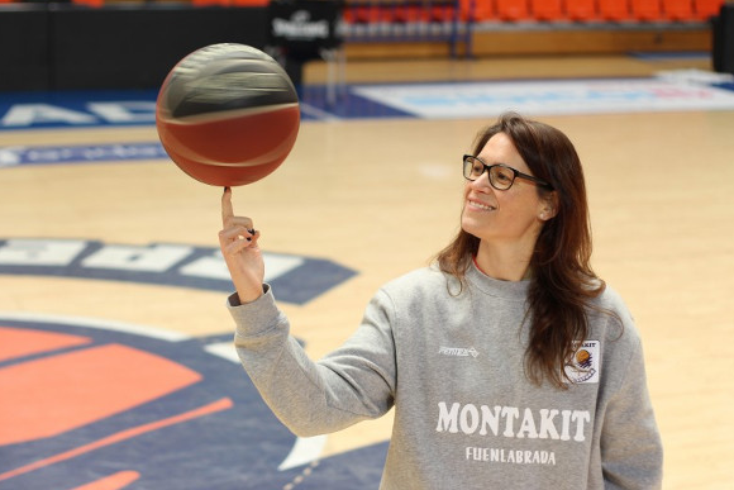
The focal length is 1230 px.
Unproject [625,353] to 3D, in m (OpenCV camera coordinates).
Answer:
(0.52, 0.22, 2.46)

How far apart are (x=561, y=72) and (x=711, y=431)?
37.7 ft

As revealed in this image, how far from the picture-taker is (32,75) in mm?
12766

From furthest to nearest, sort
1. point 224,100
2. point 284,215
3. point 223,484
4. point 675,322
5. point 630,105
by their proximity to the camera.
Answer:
point 630,105 → point 284,215 → point 675,322 → point 223,484 → point 224,100

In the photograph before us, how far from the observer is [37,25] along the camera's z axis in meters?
12.5

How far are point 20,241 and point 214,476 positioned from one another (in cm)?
345

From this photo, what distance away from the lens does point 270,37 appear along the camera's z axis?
12.5 m

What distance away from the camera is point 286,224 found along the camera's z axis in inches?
304

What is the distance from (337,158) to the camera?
9.91 m

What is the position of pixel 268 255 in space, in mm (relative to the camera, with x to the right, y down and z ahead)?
(-564, 58, 7080)

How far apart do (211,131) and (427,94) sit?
1147 cm

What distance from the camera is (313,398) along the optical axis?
7.67 feet

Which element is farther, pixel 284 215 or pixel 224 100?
pixel 284 215

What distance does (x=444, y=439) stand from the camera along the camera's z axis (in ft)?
7.94

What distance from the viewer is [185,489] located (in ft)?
13.6

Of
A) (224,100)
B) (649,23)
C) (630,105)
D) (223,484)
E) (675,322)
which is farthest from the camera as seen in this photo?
(649,23)

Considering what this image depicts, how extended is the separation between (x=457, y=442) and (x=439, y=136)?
8.73 metres

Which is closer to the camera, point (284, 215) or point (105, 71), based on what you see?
point (284, 215)

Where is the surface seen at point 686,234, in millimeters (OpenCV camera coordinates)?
(1975, -63, 7620)

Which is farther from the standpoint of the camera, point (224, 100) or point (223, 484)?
point (223, 484)

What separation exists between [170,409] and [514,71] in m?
11.8

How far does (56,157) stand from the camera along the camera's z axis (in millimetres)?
9907

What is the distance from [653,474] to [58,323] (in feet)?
12.8
